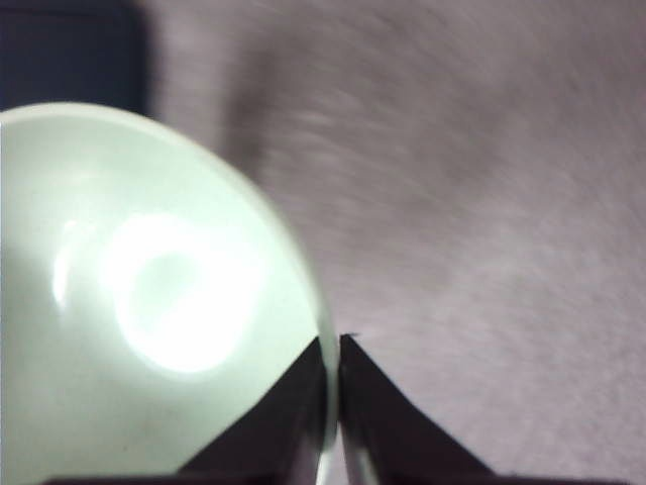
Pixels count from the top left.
> Given the point at (266, 215) and the point at (142, 180), return the one farther from the camera.
point at (142, 180)
> Ranking the point at (479, 280) and the point at (51, 345) by distance from the camera, which comes out farther?
point at (479, 280)
> How far from the point at (266, 215) is the point at (48, 358) (mm)? Number only.
97
> Find the distance between the point at (159, 108) and the camera. In mm, please. Number only.
243
> What's the depth to the point at (613, 198) (mm)? Number only.
202
> Please give distance of the point at (142, 180) from the point at (613, 198). In mm, please. Number only.
192
> what is distance of the point at (48, 358) to the camera
In mm, please. Number only.
151
